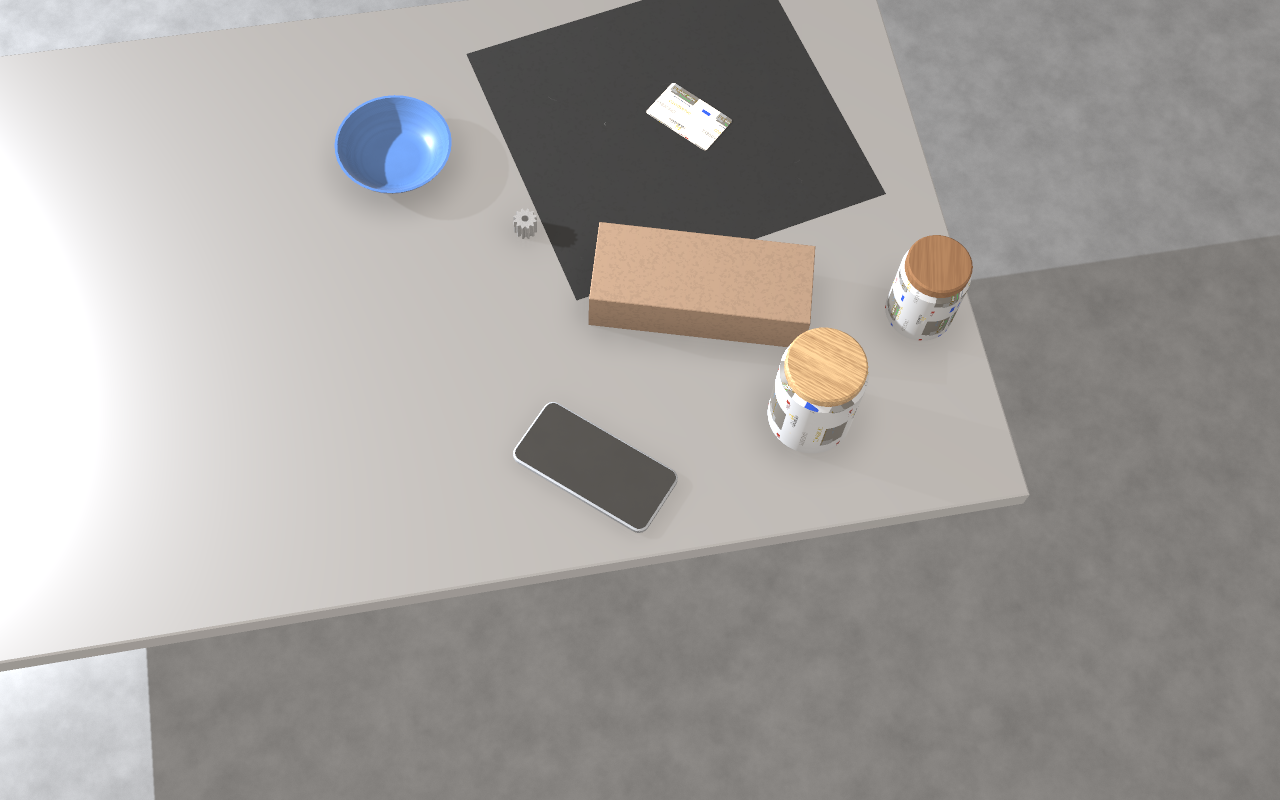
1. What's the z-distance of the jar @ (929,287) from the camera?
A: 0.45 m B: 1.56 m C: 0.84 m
B
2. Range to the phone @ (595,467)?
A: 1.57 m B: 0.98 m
A
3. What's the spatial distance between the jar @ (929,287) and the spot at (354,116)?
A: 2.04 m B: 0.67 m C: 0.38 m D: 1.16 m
B
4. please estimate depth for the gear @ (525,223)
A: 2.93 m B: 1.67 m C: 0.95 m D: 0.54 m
B
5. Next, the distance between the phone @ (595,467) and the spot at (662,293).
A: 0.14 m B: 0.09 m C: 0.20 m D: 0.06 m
C
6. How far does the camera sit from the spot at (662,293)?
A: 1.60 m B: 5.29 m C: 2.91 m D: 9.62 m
A
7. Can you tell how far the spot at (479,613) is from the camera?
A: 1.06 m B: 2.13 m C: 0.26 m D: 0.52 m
B
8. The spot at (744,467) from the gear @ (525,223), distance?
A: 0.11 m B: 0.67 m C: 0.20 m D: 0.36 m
D
